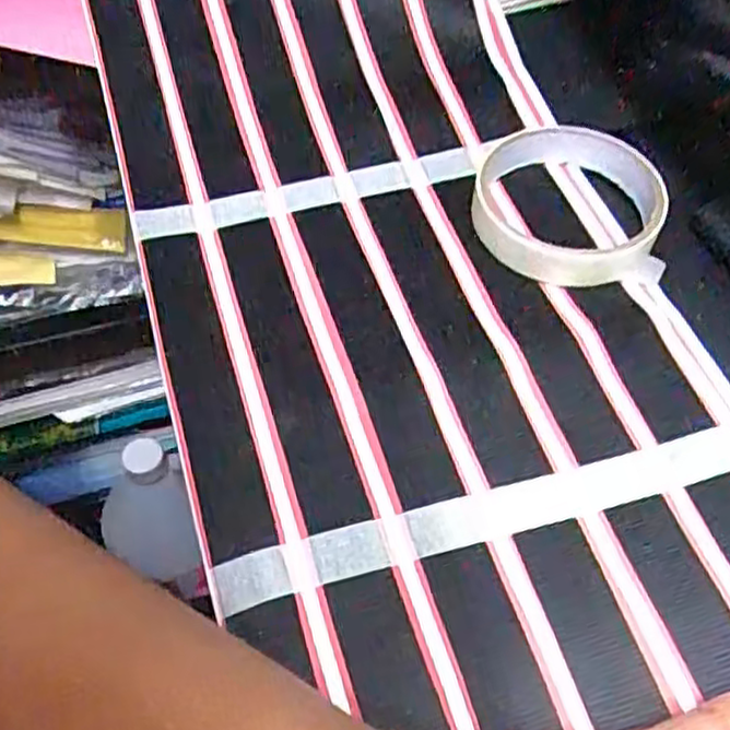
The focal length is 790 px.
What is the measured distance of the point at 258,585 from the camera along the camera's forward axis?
0.888 ft

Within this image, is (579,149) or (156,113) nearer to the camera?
(579,149)

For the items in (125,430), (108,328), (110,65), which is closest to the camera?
(110,65)

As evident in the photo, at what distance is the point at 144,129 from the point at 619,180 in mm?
403

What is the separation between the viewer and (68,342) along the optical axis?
0.741 m

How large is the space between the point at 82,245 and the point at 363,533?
0.481 metres

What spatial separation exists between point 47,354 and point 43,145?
0.230m

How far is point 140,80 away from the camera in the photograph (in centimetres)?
56.5

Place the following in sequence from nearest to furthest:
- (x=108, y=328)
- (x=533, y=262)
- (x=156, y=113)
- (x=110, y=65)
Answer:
(x=533, y=262)
(x=110, y=65)
(x=156, y=113)
(x=108, y=328)

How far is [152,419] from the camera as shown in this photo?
85.5cm

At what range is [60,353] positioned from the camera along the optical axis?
2.522 ft

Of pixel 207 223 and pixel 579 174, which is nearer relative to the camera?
pixel 207 223

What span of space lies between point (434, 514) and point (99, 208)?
0.490 meters

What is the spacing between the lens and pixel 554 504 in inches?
11.30

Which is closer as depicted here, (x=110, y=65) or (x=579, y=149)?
(x=579, y=149)

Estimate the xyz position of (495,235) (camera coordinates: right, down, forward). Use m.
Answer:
(0.058, -0.058, 0.352)

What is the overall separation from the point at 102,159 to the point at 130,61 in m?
0.127

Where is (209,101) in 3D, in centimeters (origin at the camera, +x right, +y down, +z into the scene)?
(-11.9, -20.1, 60.1)

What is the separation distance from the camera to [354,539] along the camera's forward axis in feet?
0.914

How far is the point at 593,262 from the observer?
0.340 meters

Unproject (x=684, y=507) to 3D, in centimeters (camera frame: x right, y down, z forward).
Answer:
(11.9, 5.3, 29.5)

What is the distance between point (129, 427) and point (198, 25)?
1.587 ft

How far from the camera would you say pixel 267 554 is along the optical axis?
0.907 feet
